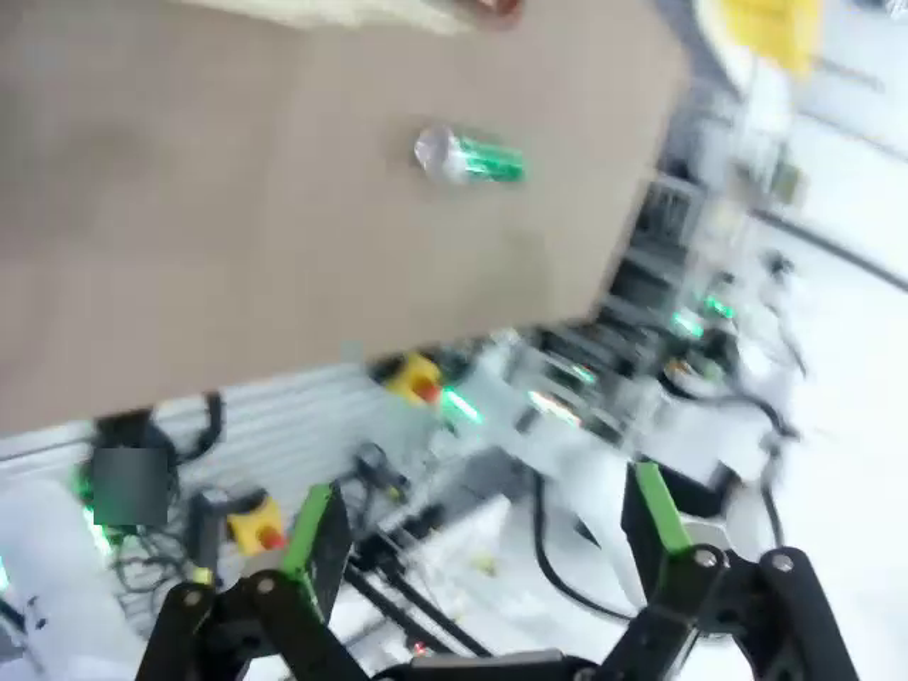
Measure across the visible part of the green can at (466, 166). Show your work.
Real span: about 4.8 cm
Edges: (461, 184), (476, 139)
Apparent span = sqrt((476 - 461)^2 + (184 - 139)^2) = 47 px
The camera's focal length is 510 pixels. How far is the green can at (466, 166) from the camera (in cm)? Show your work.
Depth = focal length * real span / apparent span = 510 * 4.8 / 47 = 52.1 cm
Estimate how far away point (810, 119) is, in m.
2.959
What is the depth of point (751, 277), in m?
3.483
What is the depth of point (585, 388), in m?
2.896
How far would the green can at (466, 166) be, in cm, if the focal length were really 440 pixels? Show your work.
Depth = focal length * real span / apparent span = 440 * 4.8 / 47 = 44.9 cm
